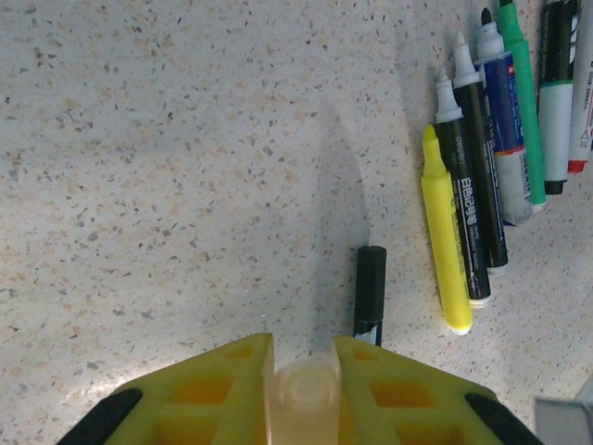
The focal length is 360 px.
(1) Which way should the white cap at (x=466, y=74) be pushed to move it toward the nearest side edge of the photo, right or left?
[1] right
[2] left
Solution: [1] right
(2) Poking the white cap at (x=466, y=74) so it drifts toward the black cap at (x=372, y=261): right or left side, as the camera sees it?
[1] left
[2] right
Solution: [2] right
